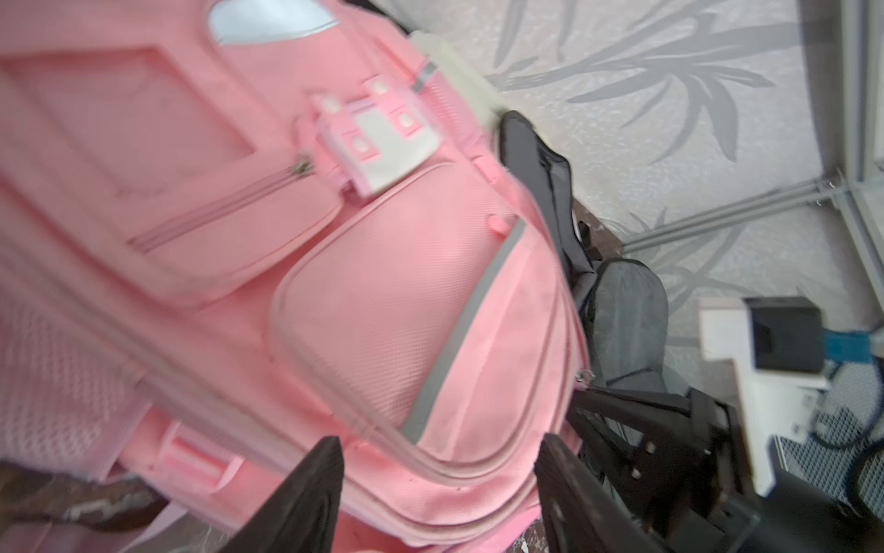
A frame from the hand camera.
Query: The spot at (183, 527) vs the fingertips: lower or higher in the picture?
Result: lower
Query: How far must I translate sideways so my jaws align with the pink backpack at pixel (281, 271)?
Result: left 8.0 centimeters
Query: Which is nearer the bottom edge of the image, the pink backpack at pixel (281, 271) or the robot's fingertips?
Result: the robot's fingertips
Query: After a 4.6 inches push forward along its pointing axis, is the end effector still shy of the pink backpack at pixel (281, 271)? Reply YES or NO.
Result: NO
